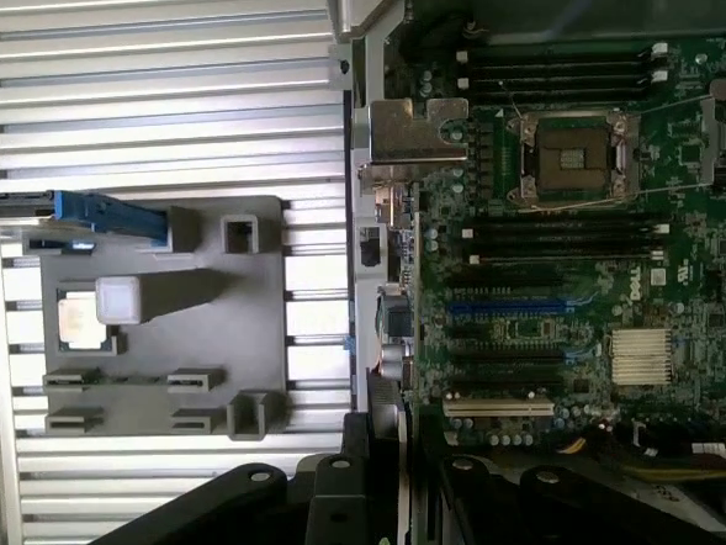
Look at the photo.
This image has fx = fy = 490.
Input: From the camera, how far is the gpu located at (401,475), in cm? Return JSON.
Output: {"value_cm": 13.1}
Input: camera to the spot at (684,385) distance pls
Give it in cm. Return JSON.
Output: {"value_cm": 38.8}
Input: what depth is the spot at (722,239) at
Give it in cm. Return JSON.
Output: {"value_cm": 38.2}
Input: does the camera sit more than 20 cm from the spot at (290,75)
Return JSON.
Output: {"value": true}
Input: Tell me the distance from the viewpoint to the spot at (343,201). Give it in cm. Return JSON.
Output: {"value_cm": 41.7}
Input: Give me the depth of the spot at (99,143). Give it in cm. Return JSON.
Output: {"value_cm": 42.5}
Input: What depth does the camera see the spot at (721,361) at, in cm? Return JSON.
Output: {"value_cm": 38.5}
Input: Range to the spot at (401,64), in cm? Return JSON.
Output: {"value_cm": 39.0}
